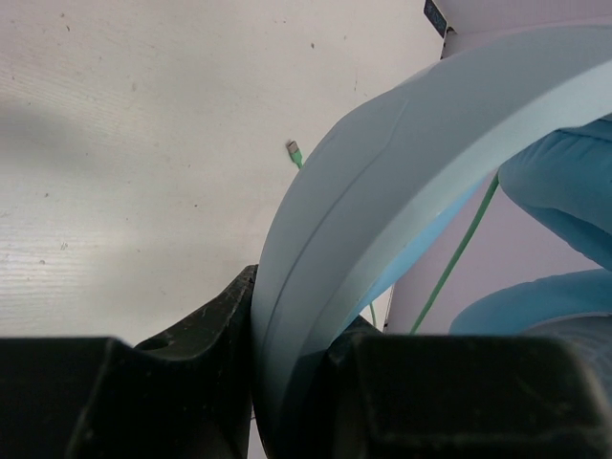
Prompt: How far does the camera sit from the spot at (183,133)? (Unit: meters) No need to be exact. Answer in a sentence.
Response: I'd estimate 0.38 meters.

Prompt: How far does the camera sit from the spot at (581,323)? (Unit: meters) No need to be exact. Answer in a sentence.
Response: I'd estimate 0.14 meters.

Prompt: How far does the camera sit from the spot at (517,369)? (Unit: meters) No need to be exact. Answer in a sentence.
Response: I'd estimate 0.03 meters.

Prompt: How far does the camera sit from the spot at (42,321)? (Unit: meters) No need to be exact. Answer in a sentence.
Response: I'd estimate 0.32 meters.

